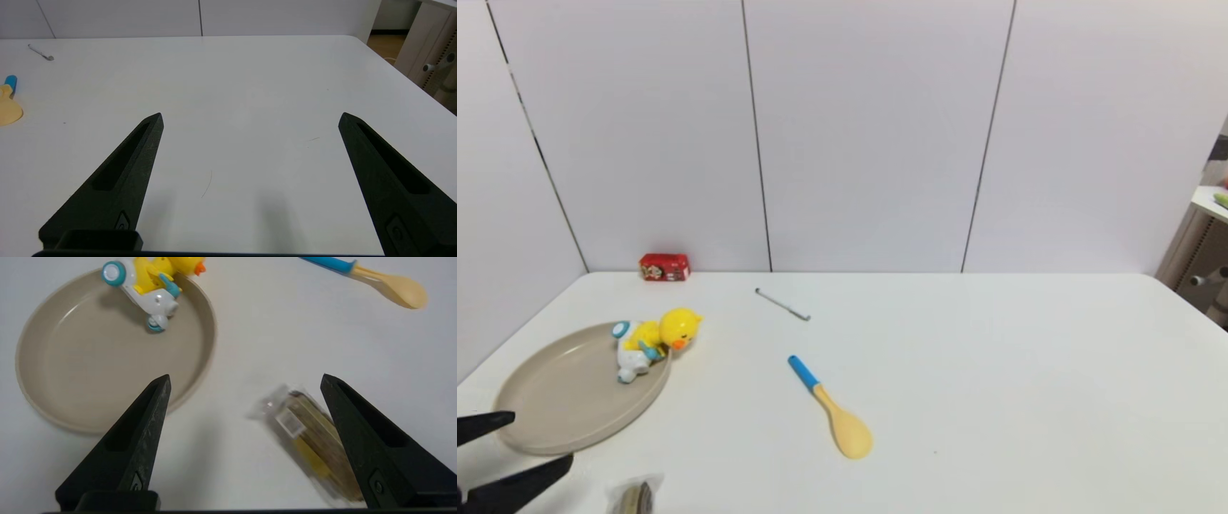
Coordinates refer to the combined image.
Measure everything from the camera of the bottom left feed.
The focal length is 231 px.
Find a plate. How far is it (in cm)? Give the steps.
Pixel: (71, 374)
Opposite edges: (18, 341), (209, 363)
Span in pixels = √((209 − 18)² + (363 − 341)²) = 192 px
True span ≈ 22.0 cm
Depth = focal length × true span / span in pixels = 231 × 22.0 / 192 = 26.5 cm
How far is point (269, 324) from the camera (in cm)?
29.1
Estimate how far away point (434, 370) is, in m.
0.26
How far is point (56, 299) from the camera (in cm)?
29.0
